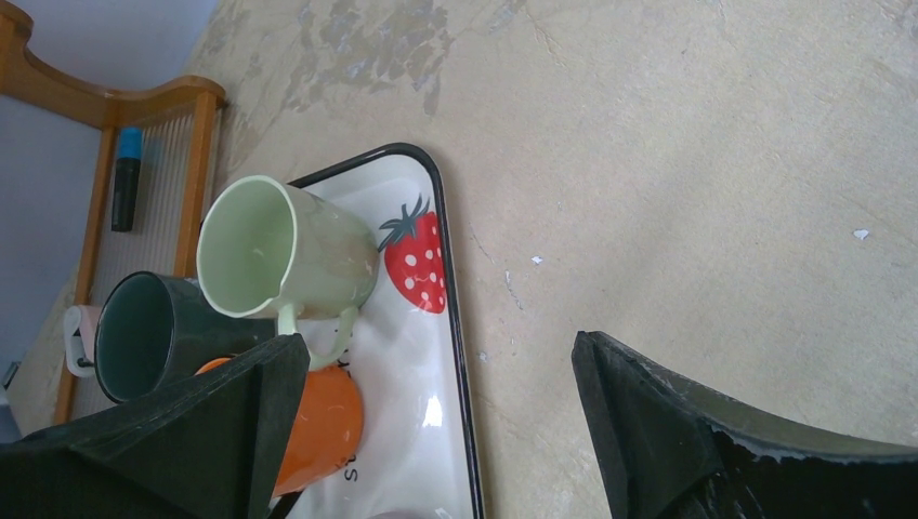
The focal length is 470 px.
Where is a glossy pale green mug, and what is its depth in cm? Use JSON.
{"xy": [265, 276], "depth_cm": 32.4}
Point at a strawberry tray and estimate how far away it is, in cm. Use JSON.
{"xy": [409, 476], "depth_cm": 30.2}
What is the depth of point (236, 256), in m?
0.311
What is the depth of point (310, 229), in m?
0.274
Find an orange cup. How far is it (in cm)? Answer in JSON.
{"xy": [323, 442], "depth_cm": 28.9}
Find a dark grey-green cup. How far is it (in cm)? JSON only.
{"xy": [151, 356], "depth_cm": 35.3}
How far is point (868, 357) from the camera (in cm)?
21.6
